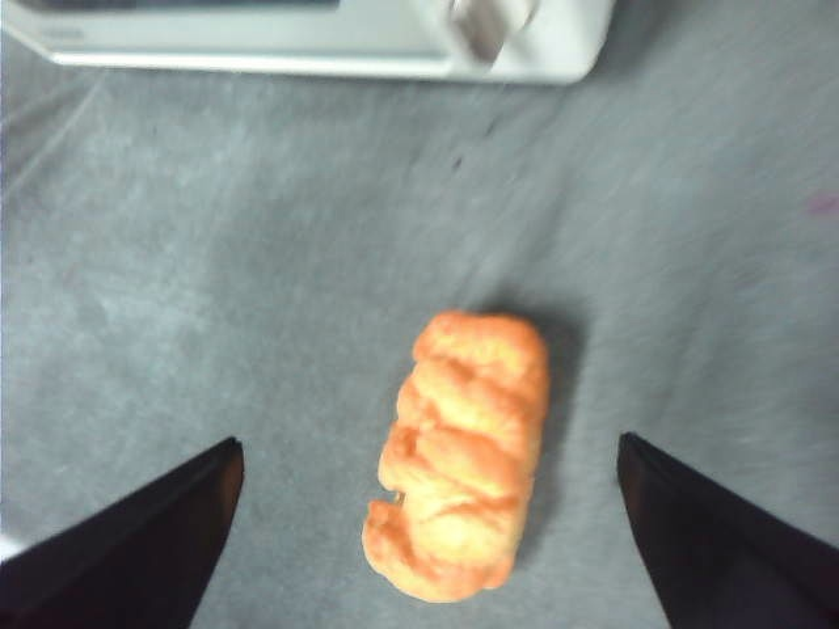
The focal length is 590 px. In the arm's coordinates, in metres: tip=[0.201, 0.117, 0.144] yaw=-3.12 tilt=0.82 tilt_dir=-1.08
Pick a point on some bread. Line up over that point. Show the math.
Bread: at (463, 452)
Going straight down, the gripper lands at: (569, 486)
Gap right in the picture: about -0.026 m
Gap up in the picture: about 0.010 m
Picture right, in the arm's axes = (cos(yaw), sin(yaw)) = (cos(-3.12), sin(-3.12)) = (-1.000, -0.022)
Picture up, in the arm's axes = (-sin(yaw), cos(yaw)) = (0.022, -1.000)
Move = gap right * picture right + gap up * picture up = -0.026 * (-1.000, -0.022) + 0.010 * (0.022, -1.000) = (0.026, -0.009) m
Target = tip + move = (0.201, 0.117) + (0.026, -0.009) = (0.227, 0.108) m
Distance to move = sqrt(0.026^2 + (-0.009)^2) = 0.028 m
Lined up to begin with (within 0.02 m)? 0.028 >= 0.02, so no
